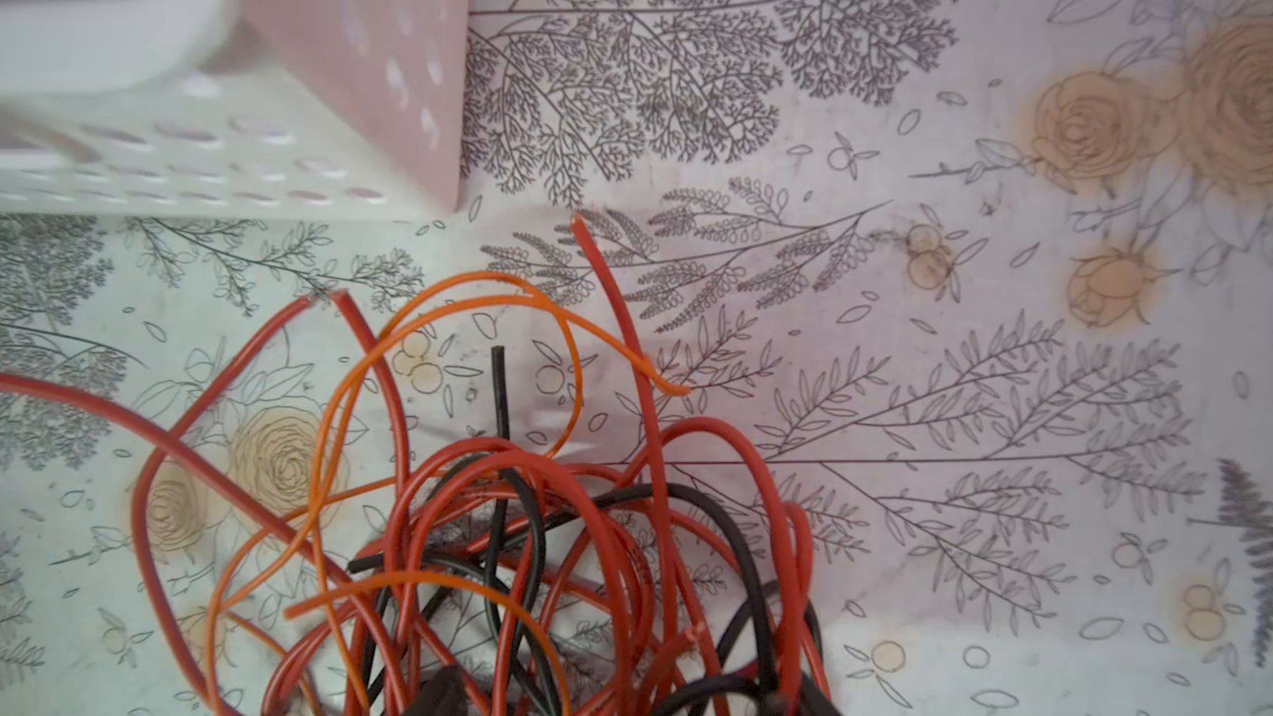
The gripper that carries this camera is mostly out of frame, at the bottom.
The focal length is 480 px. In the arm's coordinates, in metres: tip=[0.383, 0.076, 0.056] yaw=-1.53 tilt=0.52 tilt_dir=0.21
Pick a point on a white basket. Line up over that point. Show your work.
White basket: pixel (312, 121)
Where the gripper would land: (617, 673)
Offset right in the image: about -0.051 m
Offset up in the image: about 0.099 m
Image right, in the arm's axes = (cos(yaw), sin(yaw)) = (cos(-1.53), sin(-1.53)) = (0.041, -0.999)
Image up, in the arm's axes = (-sin(yaw), cos(yaw)) = (0.999, 0.041)
Move = offset right * image right + offset up * image up = -0.051 * (0.041, -0.999) + 0.099 * (0.999, 0.041) = (0.097, 0.055) m
Target = tip + move = (0.383, 0.076) + (0.097, 0.055) = (0.480, 0.131) m
Distance to move = sqrt(0.097^2 + 0.055^2) = 0.112 m
Lined up before the move (within 0.02 m)? 0.112 >= 0.02, so no
